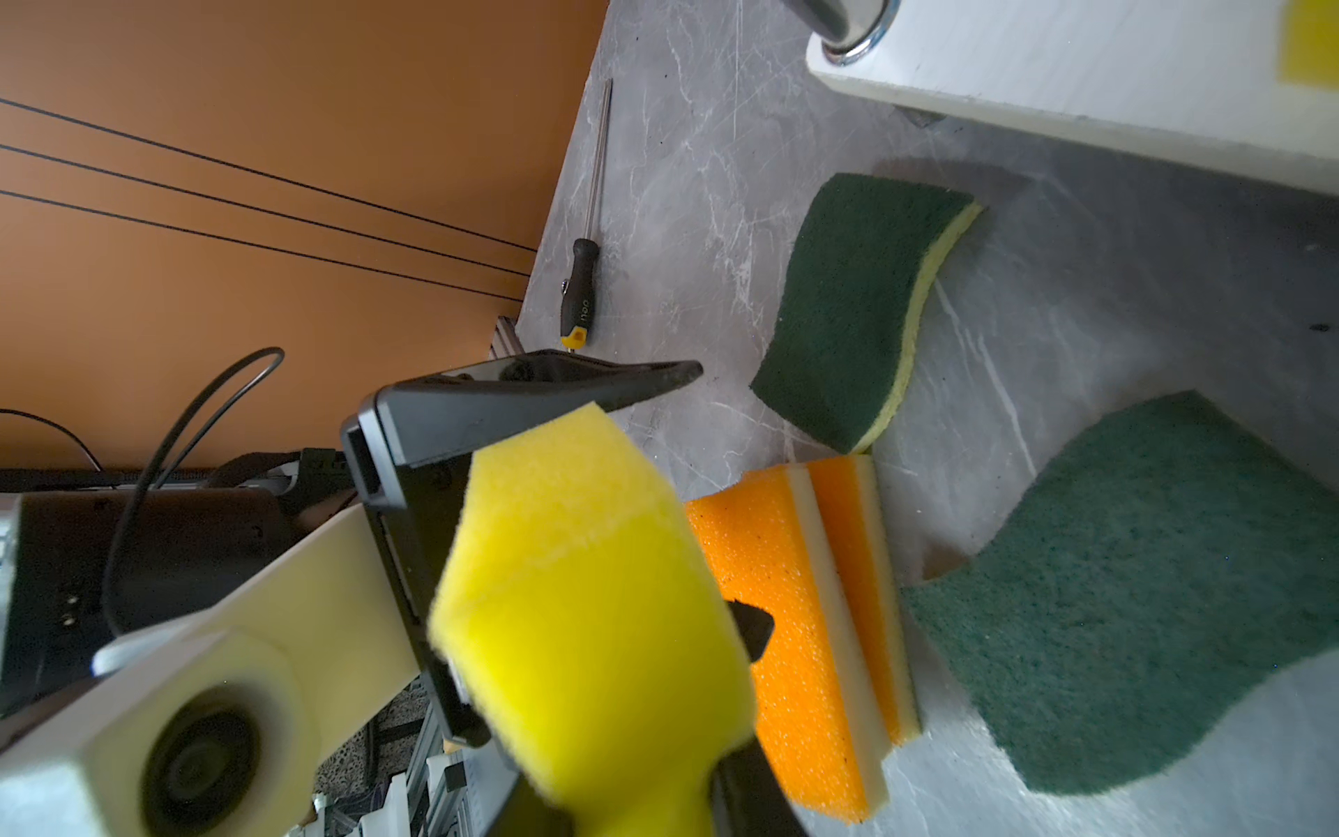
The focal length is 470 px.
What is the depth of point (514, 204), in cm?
59.4
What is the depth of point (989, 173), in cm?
19.5
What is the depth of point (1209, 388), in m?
0.14
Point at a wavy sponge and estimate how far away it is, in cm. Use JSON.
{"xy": [583, 632], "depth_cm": 5.5}
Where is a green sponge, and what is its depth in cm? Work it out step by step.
Position in the image: (881, 231)
Opposite edges: (786, 274), (918, 329)
Apparent span = √((918 − 786)² + (329 − 274)²) = 143 px
Physical span ≈ 6.7 cm
Distance = focal length × physical span / apparent span = 470 × 6.7 / 143 = 22.0 cm
